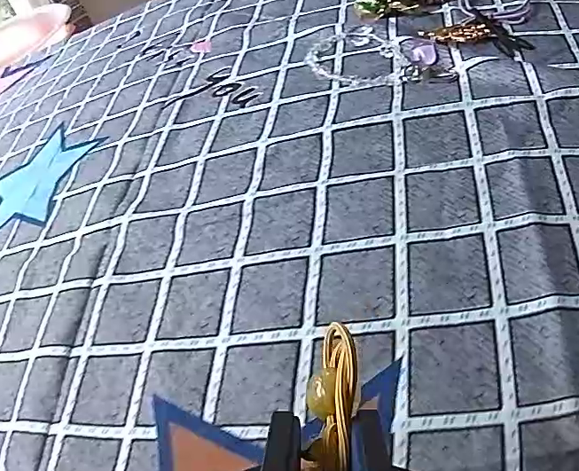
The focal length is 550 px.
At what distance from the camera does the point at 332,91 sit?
0.34 meters

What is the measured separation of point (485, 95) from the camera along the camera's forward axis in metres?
0.29

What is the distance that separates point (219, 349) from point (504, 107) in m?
0.19

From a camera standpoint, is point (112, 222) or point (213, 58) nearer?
point (112, 222)

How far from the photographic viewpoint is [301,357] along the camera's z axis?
0.22 m

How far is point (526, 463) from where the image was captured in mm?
160

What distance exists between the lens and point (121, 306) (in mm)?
276

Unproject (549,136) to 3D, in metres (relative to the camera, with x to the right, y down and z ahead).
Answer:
(0.131, -0.053, 0.253)

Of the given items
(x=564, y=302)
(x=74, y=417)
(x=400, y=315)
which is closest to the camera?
(x=564, y=302)

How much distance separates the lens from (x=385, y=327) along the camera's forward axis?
21.6 cm

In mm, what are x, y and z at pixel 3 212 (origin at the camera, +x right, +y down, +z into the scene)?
(-229, -23, 396)

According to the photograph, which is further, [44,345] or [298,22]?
[298,22]

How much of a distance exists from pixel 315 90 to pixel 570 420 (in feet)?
0.83

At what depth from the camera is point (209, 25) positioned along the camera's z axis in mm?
472

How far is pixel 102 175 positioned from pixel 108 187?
0.02m

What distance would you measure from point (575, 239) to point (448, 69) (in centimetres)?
14.7

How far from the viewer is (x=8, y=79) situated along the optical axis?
63.4cm

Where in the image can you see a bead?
(324, 392)
